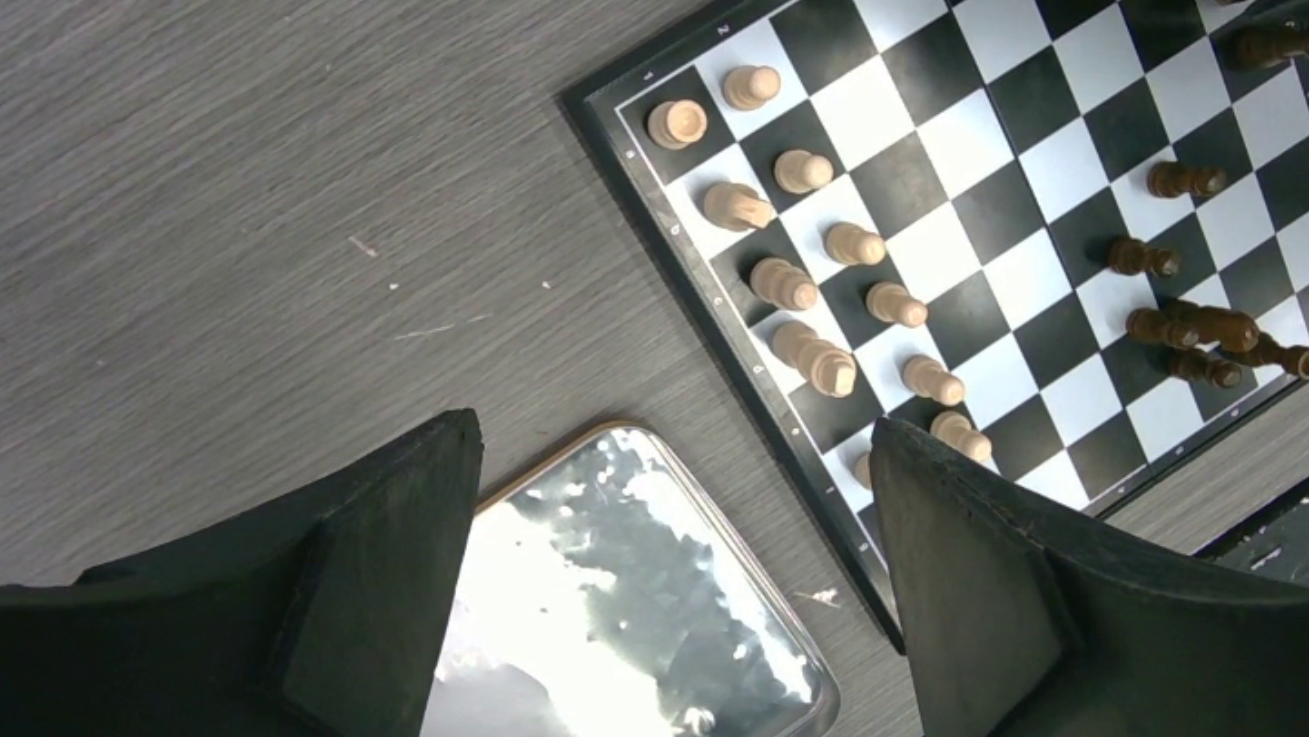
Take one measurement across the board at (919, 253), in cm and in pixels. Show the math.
Physical size ≈ 23.9 cm
Opposite edges: (728, 371), (1223, 66)
Size in the image = √((1223 - 728)² + (371 - 66)²) = 581 px
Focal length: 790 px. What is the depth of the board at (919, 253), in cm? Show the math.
Distance from the camera = focal length × physical size / size in the image = 790 × 23.9 / 581 = 32.5 cm
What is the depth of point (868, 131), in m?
0.296
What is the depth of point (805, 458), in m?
0.321
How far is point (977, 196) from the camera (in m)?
0.311
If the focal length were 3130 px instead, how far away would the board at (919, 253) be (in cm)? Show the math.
Distance from the camera = focal length × physical size / size in the image = 3130 × 23.9 / 581 = 128.8 cm
